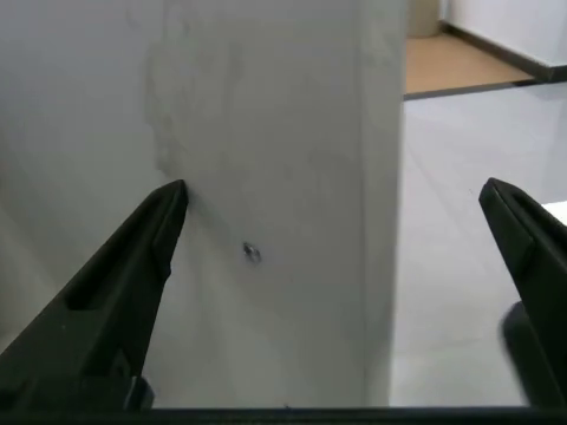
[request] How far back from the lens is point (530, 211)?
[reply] 10.2 cm
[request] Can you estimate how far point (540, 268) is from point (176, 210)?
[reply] 10.1 cm
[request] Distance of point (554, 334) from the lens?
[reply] 8.5 cm
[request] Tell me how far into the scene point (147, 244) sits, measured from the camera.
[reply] 10.3 cm
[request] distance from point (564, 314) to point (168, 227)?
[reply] 10.1 cm
